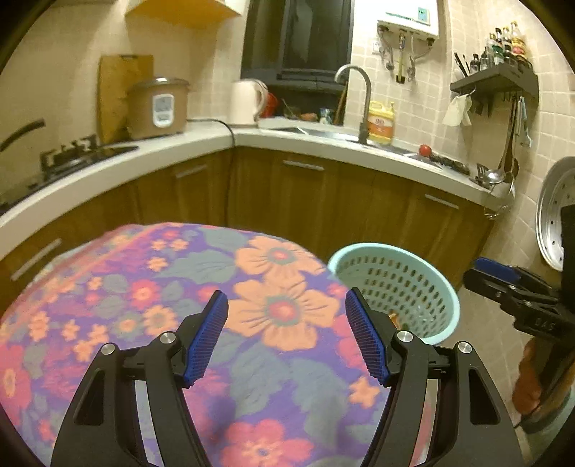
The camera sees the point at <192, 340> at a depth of 73 mm.
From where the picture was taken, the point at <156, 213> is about 518 mm away.
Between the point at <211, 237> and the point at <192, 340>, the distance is 266 mm.
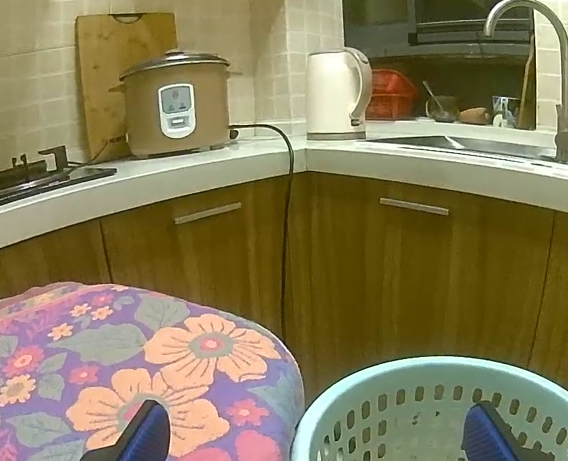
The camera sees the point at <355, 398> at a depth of 362 mm.
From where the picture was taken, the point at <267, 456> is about 224 mm away.
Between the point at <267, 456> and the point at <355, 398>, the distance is 158 mm.
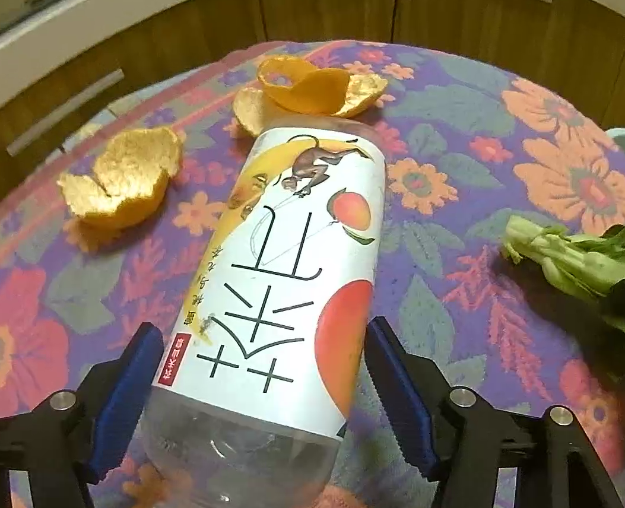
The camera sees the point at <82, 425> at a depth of 63 mm.
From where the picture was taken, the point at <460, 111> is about 247 mm away.
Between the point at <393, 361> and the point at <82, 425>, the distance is 79 mm.
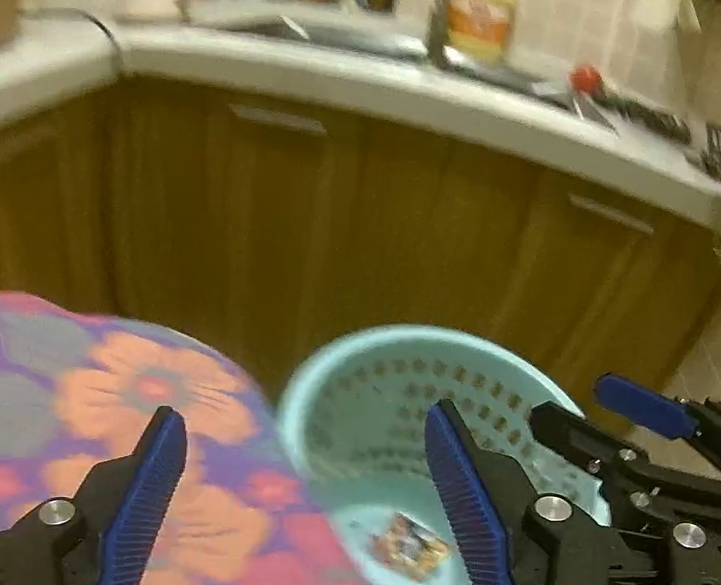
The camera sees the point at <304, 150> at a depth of 698 mm.
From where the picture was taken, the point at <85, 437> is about 236 mm away.
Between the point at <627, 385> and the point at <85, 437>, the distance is 291 mm.
